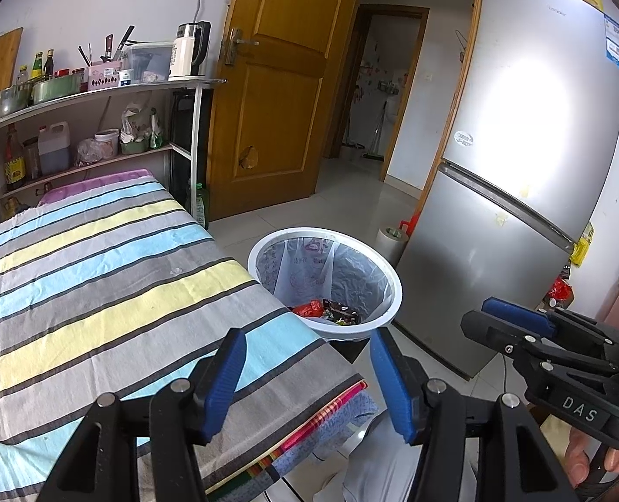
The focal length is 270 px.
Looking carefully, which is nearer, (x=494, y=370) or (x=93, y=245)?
(x=93, y=245)

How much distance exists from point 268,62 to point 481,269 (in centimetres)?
124.0

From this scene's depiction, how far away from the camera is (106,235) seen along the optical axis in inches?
11.99

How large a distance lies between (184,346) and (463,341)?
881 mm

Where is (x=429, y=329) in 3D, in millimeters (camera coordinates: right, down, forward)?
(432, 277, 862)

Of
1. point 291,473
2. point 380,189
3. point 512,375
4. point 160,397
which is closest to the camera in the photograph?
point 160,397

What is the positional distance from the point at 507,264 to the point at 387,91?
3.504 meters

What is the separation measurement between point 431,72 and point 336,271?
2.406m

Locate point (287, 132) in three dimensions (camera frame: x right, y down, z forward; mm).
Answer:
(-120, -664, 1399)

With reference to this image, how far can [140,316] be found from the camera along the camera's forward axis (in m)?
0.218

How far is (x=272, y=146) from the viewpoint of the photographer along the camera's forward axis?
1.376 meters

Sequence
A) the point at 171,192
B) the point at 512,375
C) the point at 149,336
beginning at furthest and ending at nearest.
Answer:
the point at 171,192, the point at 512,375, the point at 149,336

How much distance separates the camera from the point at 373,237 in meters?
1.568

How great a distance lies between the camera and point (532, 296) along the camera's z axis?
0.570 metres

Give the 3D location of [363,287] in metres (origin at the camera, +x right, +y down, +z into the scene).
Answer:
(0.104, 0.070, 0.500)

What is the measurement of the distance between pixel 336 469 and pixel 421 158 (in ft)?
8.209

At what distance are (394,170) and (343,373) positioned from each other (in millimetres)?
2623

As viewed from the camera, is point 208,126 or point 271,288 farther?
point 208,126

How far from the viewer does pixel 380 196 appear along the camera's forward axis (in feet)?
7.319

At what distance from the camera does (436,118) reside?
79.98 inches

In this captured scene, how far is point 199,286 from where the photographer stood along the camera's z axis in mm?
270

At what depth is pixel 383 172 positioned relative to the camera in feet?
8.595

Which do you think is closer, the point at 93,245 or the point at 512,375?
the point at 93,245
